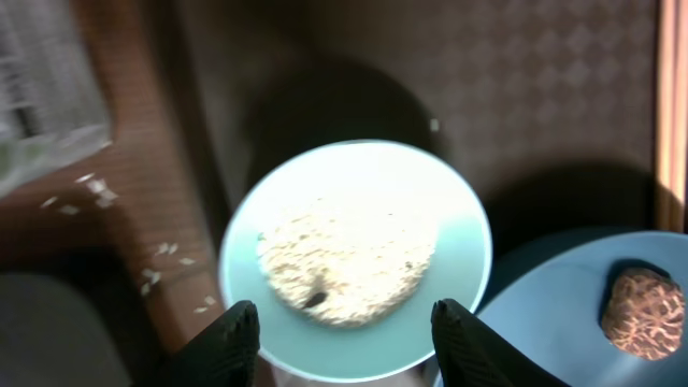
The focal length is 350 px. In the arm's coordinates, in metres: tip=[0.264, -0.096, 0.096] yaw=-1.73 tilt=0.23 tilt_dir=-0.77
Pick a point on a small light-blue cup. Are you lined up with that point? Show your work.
Small light-blue cup: at (355, 247)
Where the gripper would land: (322, 216)
Offset right in the picture ≈ 0.018 m
Offset up in the picture ≈ -0.018 m
Picture right, in the arm's axes = (cos(yaw), sin(yaw)) = (cos(-1.73), sin(-1.73)) = (-0.159, -0.987)
Picture up, in the arm's axes = (-sin(yaw), cos(yaw)) = (0.987, -0.159)
Move = offset right × picture right + offset up × picture up = 0.018 × (-0.159, -0.987) + (-0.018) × (0.987, -0.159) = (-0.021, -0.015) m
Target = tip + move = (0.264, -0.096) + (-0.021, -0.015) = (0.243, -0.111) m
Length of the move = √((-0.021)² + (-0.015)²) = 0.026 m
Lined up (within 0.02 m)? 0.026 ≥ 0.02, so no
